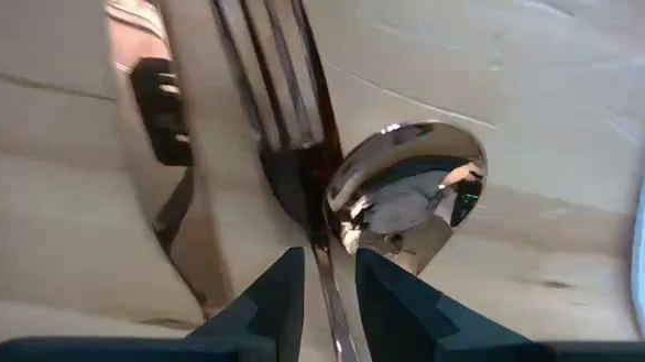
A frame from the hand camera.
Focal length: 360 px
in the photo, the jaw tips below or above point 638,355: above
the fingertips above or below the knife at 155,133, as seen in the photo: below
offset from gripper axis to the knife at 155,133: left: 5 centimeters, up: 4 centimeters
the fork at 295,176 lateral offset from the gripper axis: left: 1 centimeter
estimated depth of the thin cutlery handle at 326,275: 13 centimeters
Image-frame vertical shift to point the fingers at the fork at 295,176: up
